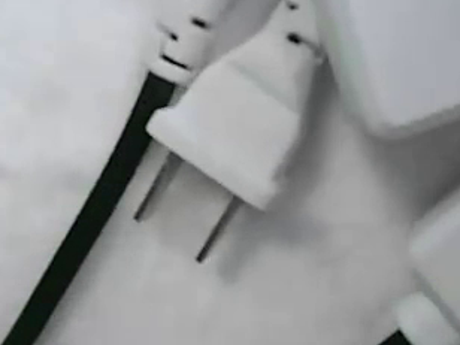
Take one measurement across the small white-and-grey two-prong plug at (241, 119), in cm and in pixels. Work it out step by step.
Actual size ≈ 1.9 cm
Endpoints: (199, 77), (287, 164)
Size in pixels = √((287 − 199)² + (164 − 77)²) = 124 px
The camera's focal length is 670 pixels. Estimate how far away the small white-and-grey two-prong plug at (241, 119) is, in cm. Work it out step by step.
Distance = focal length × actual size / size in pixels = 670 × 1.9 / 124 = 10.3 cm
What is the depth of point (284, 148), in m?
0.105
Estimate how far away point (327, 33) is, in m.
0.090
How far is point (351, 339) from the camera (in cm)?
12.3
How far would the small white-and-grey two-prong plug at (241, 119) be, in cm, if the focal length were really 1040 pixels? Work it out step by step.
Distance = focal length × actual size / size in pixels = 1040 × 1.9 / 124 = 15.9 cm
